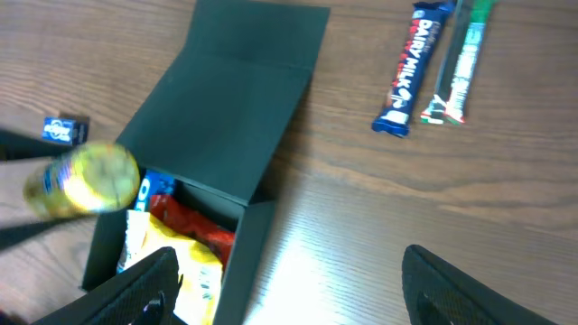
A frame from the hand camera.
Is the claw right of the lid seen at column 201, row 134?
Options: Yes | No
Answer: Yes
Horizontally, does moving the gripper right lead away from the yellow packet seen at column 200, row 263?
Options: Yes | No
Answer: Yes
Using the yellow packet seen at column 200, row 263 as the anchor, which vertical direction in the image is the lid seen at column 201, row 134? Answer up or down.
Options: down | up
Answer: up
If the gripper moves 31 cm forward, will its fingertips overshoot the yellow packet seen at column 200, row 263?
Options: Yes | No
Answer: Yes
